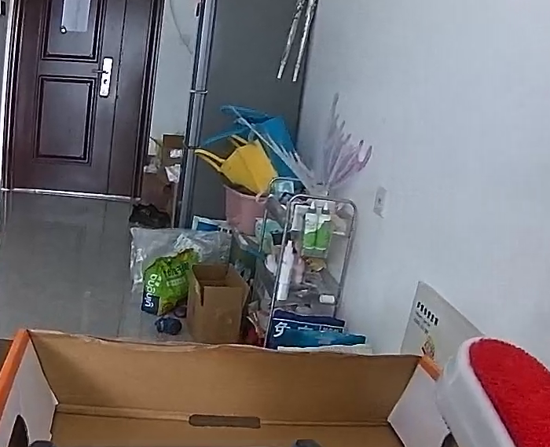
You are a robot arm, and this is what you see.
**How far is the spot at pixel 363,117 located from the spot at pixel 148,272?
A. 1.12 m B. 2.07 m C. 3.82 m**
A

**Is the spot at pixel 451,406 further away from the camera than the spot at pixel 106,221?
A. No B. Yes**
A

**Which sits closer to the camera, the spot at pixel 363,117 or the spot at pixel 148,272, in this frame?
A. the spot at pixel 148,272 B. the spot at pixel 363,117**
B

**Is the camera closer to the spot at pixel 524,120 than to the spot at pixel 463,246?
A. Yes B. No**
A

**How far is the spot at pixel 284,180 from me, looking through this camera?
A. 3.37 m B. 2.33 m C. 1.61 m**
B

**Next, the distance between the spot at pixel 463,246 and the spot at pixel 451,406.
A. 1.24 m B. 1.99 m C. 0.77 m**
A

